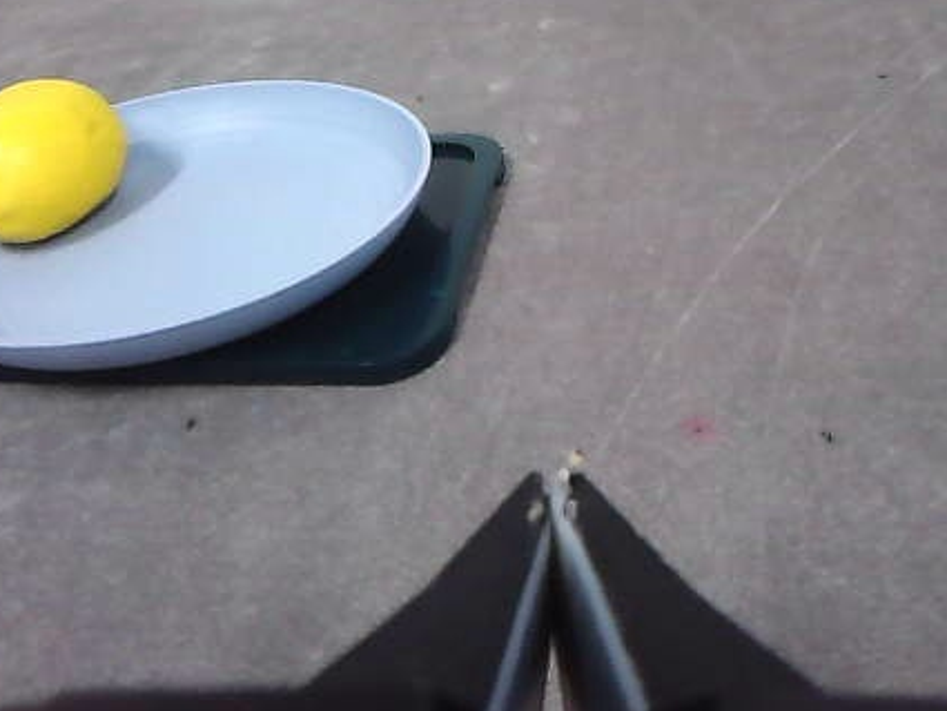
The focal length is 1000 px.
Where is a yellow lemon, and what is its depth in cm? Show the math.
Position in the image: (34, 159)
Edges: (0, 92), (68, 227)
Span in pixels = √((68 − 0)² + (227 − 92)²) = 151 px
Real span ≈ 5.7 cm
Depth = focal length × real span ÷ span in pixels = 1000 × 5.7 ÷ 151 = 37.7 cm
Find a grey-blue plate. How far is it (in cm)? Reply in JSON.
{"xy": [223, 228], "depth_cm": 39.9}
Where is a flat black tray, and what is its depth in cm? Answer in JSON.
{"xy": [428, 286], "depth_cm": 35.9}
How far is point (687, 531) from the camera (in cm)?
26.8
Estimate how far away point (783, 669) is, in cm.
8.4
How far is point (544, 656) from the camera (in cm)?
11.6
